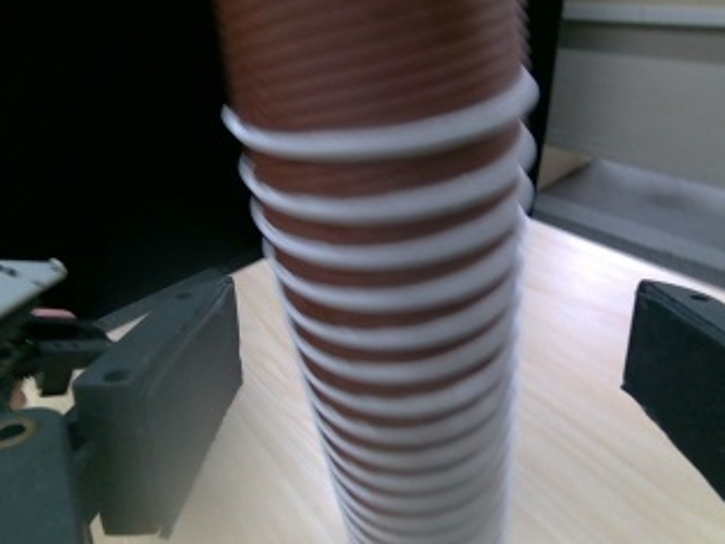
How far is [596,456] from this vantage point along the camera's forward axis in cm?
34.3

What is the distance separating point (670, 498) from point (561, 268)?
26.4 cm

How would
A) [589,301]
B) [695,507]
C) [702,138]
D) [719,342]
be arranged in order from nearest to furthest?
[719,342], [695,507], [589,301], [702,138]

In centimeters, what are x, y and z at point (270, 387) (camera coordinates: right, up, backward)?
(-7.9, -10.0, -44.2)

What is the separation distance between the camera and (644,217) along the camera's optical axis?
6.076 ft

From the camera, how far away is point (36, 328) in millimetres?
334

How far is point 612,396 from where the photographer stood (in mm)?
384

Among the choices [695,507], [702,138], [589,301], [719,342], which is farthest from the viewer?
[702,138]

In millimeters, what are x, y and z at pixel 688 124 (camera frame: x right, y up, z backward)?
(1021, 462, -1520)

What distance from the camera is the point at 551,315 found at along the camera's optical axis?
1.545 ft

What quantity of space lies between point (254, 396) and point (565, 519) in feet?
0.85

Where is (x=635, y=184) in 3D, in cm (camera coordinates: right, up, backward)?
(111.8, 35.7, -200.6)

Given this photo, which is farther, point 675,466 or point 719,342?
point 675,466

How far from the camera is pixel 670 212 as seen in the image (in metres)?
1.84

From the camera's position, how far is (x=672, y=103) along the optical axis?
5.018 feet

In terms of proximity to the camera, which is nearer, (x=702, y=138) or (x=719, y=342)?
(x=719, y=342)

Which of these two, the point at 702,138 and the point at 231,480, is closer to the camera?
the point at 231,480

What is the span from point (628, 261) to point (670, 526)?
29.8 centimetres

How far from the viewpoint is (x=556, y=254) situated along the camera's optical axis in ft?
1.81

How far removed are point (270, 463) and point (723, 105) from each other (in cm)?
167.1

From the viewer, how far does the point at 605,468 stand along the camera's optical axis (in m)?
0.34

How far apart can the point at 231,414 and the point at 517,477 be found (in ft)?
0.76

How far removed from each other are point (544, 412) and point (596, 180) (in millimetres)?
1984
